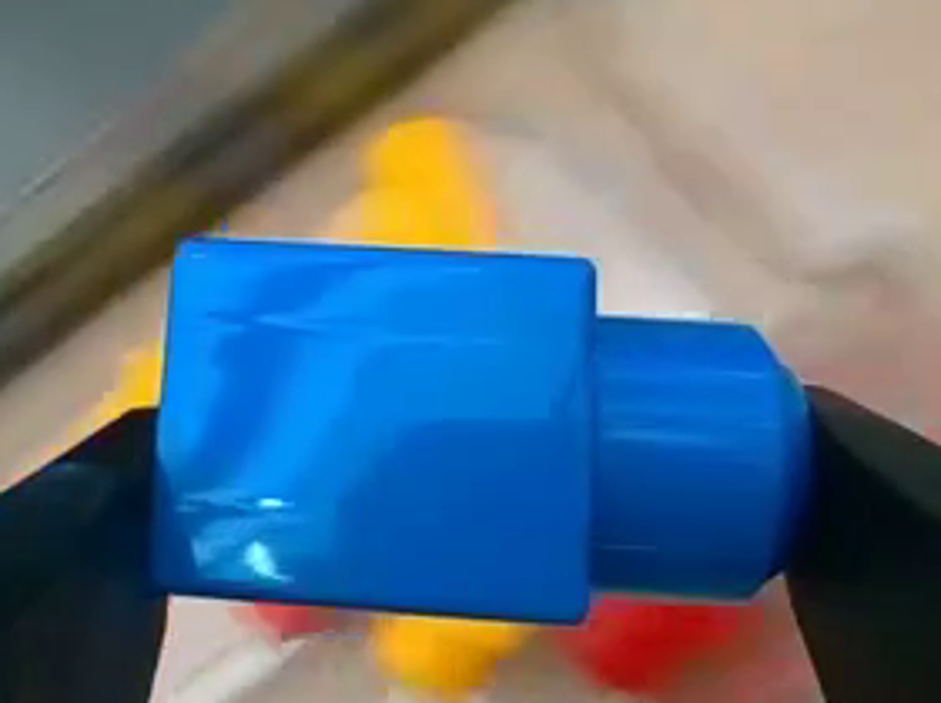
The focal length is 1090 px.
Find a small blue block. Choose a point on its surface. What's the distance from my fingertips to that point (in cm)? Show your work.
Where the fingertips would meet: pixel (444, 472), depth ≈ 11.0 cm
Small blue block: pixel (376, 420), depth ≈ 9.3 cm
Ahead = object depth − fingertip depth = 9.3 − 11.0 = -1.7 cm
Right of the fingertips ≈ -0.7 cm
Down from the fingertips ≈ -0.7 cm
Distance = √(ahead² + right² + down²) = √((-1.7)² + (-0.7)² + (-0.7)²) = 2.0 cm
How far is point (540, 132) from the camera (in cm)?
29.5
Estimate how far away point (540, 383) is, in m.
0.093
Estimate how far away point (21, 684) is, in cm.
6.7
